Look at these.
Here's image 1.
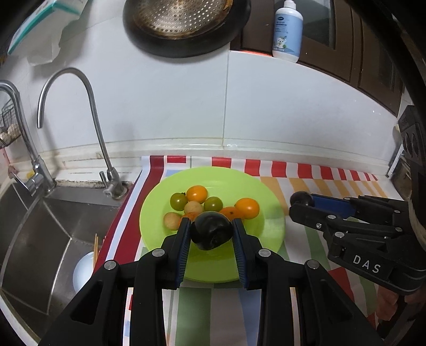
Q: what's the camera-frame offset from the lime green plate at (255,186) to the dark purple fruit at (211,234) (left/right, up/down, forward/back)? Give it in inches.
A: left by 3.1 in / down by 0.9 in / back by 7.3 in
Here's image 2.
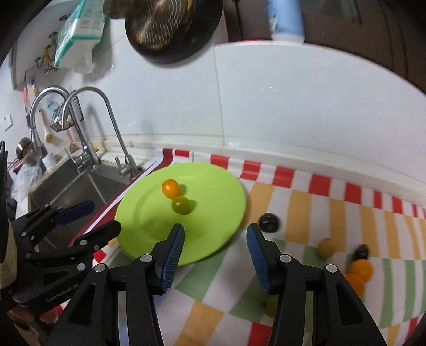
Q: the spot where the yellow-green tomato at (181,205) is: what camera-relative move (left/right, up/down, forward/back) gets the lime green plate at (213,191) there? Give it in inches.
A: left by 1.9 in / down by 0.7 in / back by 1.3 in
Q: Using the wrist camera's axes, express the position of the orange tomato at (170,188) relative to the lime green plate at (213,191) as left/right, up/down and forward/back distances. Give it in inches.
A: left by 2.8 in / up by 0.3 in / back by 0.3 in
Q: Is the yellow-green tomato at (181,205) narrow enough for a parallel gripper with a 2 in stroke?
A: yes
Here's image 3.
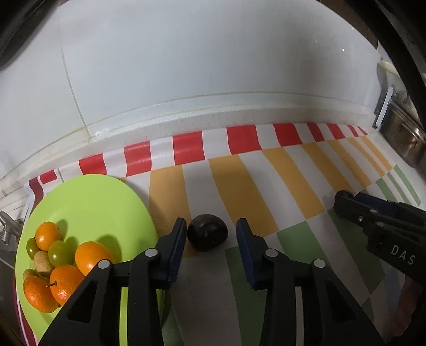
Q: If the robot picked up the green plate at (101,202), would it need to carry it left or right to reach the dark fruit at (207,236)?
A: right
